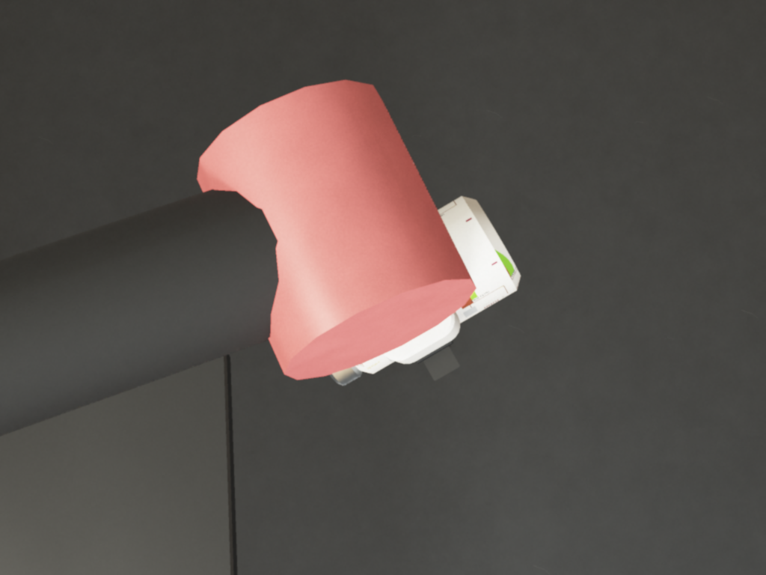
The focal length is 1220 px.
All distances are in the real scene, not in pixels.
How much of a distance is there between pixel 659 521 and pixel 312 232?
50.21 inches

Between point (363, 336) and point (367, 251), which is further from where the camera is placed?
point (363, 336)

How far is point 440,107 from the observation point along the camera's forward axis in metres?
1.790

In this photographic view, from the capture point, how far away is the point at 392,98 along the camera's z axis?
1.794 metres

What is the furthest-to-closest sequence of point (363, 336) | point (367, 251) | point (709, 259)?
point (709, 259) → point (363, 336) → point (367, 251)

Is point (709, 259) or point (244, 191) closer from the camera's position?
point (244, 191)

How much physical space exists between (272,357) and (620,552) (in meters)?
0.533

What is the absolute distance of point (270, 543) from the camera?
5.272 ft

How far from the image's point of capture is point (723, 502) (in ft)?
5.334

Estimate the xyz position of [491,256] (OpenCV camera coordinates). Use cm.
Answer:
(6.1, -1.7, 68.0)

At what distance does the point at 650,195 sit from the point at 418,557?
0.609 metres

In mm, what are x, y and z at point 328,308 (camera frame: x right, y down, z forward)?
(-20, 8, 445)

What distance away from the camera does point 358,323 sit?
45.5cm

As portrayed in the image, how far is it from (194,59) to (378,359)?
47.53 inches

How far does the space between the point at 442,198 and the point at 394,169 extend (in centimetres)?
128.6

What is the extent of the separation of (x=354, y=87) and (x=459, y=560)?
1.211 metres

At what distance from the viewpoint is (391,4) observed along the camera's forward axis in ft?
6.033

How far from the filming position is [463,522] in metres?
1.616

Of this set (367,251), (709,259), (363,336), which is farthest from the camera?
(709,259)

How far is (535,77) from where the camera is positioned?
1805 mm

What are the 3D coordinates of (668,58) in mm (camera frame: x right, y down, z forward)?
(424, -340, 1815)

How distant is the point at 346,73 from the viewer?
180.5 cm
